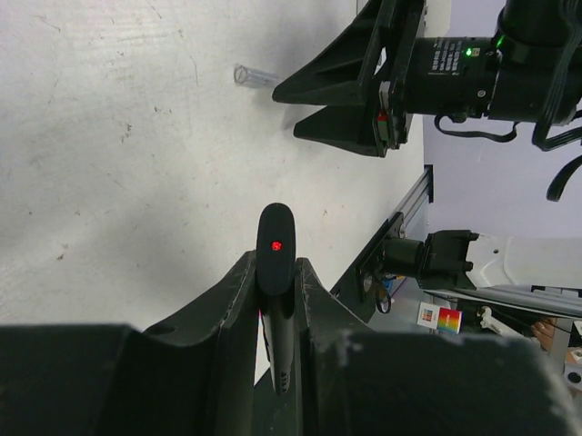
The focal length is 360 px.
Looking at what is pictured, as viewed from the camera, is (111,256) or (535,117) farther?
(535,117)

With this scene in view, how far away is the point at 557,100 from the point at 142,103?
0.268 meters

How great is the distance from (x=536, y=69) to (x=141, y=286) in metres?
0.296

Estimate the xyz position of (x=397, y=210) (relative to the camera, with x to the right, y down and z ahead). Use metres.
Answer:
(0.199, -0.022, 0.656)

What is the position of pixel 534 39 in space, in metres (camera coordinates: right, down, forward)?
(0.147, -0.109, 0.212)

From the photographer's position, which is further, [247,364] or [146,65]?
[146,65]

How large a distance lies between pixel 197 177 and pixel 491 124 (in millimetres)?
650

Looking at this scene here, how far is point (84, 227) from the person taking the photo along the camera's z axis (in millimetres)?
203

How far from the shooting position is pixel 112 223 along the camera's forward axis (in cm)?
21.6

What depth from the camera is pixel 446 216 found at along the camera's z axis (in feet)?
2.751

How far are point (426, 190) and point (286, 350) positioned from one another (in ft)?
2.425

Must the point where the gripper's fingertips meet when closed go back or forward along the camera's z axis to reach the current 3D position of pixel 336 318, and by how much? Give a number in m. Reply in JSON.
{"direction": "back", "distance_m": 0.066}

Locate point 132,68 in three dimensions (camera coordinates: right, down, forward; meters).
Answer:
(-0.095, -0.093, 0.215)

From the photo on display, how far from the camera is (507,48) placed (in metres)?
0.226

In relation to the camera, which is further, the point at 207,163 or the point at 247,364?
the point at 207,163

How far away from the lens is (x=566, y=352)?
2.606ft

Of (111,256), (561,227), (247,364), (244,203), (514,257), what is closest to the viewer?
(247,364)

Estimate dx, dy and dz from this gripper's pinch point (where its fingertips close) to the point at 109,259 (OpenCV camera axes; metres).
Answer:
(-0.105, 0.006, 0.068)

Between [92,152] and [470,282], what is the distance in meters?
0.487

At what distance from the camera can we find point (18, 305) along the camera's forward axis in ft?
0.591

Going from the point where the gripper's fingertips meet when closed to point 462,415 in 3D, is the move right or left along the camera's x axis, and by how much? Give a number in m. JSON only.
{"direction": "right", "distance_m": 0.019}

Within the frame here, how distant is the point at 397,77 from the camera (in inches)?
9.69

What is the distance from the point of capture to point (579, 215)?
27.51 inches

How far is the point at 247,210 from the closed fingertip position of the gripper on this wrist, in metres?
0.174

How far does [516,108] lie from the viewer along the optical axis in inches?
9.63

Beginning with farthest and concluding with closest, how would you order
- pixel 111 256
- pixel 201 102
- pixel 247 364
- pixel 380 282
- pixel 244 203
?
pixel 380 282, pixel 244 203, pixel 201 102, pixel 111 256, pixel 247 364

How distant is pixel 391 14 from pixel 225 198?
0.183 metres
